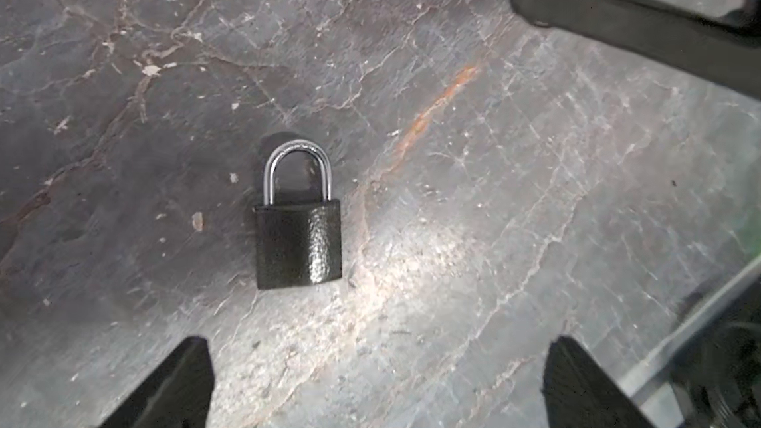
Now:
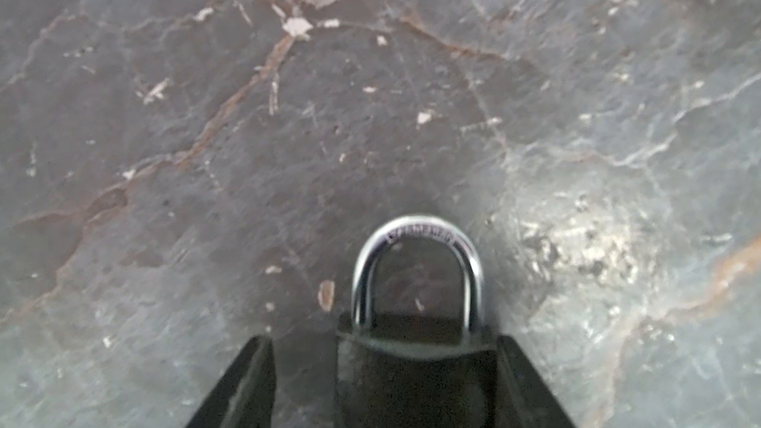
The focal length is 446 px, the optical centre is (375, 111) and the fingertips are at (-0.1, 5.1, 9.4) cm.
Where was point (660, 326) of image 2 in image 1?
[380, 184]
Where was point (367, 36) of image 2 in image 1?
[194, 68]
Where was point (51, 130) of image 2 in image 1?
out of view
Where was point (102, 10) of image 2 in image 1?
[15, 83]
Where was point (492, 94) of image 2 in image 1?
[269, 86]
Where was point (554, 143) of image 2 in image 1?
[306, 104]
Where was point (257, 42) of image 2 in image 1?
[127, 83]
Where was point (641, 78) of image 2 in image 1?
[339, 64]
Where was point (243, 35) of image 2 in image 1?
[117, 81]
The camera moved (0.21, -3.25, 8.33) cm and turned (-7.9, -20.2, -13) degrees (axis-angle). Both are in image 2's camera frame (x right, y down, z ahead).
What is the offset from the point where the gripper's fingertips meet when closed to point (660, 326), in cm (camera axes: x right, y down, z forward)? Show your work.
In image 1: (380, 184)
Lens distortion: small
With the camera's turn undone = (380, 184) rotated by (7.9, 20.2, 13) degrees = (532, 142)
Shift in y = 142 - 326 = -184 px
Pixels from centre = 142 - 111 = 31 px
Depth = (focal length * move down - pixels from centre * move ahead) / shift = (446 * (-3.25) - 31 * 8.33) / (-184) = (-1449.5 - 258.23) / (-184) = -1707.73 / (-184) = 9.3 cm
Right of the camera: about 6.0 cm
Down from the camera: about 4.2 cm
From the fingertips = (right, down, depth) - fingertips = (6.0, 4.2, 9.3) - (-0.1, 5.1, 9.4) = (6.1, -0.9, -0.1) cm
Would the fingertips close on that exact spot? no
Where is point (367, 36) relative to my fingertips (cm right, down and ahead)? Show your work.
In image 1: (194, 68)
Lens distortion: small
With the camera's turn undone = (194, 68) rotated by (7.9, 20.2, 13) degrees = (377, -11)
Shift in y = -11 - 36 = -47 px
Pixels from centre = -11 - 111 = -122 px
Depth = (focal length * move down - pixels from centre * move ahead) / shift = (446 * (-3.25) - (-122) * 8.33) / (-47) = (-1449.5 - (-1016.26)) / (-47) = -433.24 / (-47) = 9.2 cm
Right of the camera: about -0.1 cm
Down from the camera: about -1.4 cm
From the fingertips = (right, down, depth) - fingertips = (-0.1, -1.4, 9.2) - (-0.1, 5.1, 9.4) = (0.0, -6.5, -0.2) cm
Would the fingertips close on that exact spot? no
